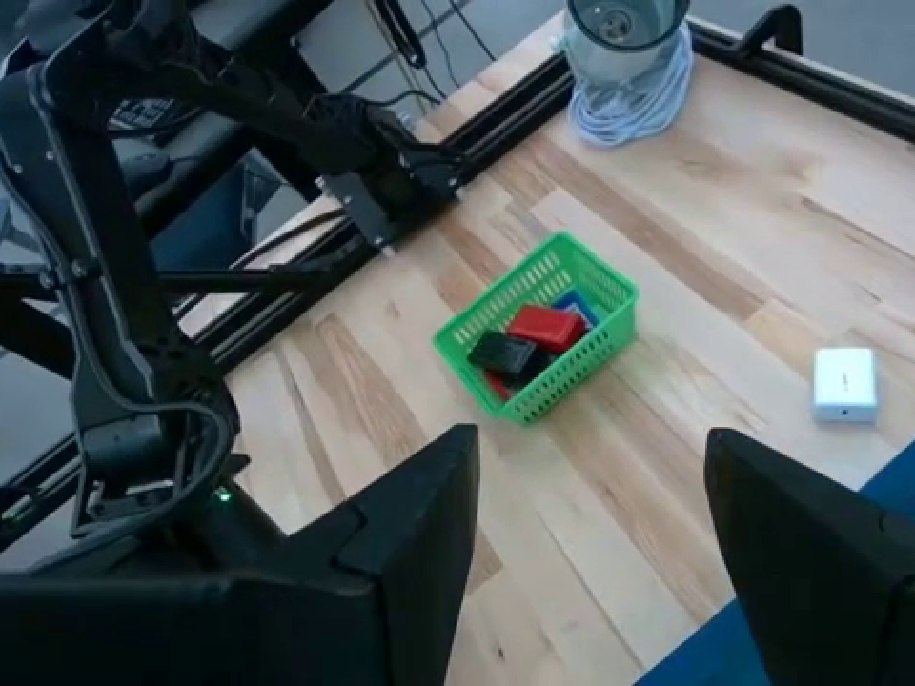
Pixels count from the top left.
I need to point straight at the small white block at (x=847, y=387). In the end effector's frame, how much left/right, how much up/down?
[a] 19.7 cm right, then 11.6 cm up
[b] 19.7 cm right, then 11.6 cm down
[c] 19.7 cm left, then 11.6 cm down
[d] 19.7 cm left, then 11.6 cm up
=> b
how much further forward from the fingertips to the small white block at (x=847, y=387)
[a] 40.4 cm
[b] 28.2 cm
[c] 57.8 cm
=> b
